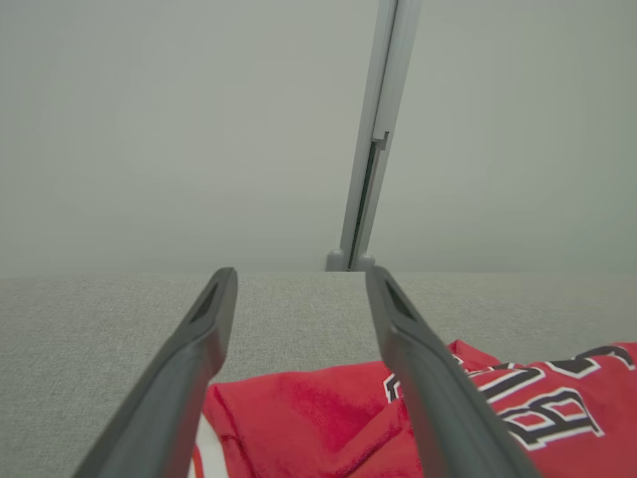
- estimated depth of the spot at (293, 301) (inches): 13.7
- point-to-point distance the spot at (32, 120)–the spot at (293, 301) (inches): 22.7
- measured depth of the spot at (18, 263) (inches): 25.5
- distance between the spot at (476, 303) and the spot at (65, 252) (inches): 30.2
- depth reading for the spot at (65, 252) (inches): 25.8
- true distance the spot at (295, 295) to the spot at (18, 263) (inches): 26.4
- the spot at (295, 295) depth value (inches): 14.2
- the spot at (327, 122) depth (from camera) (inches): 24.7
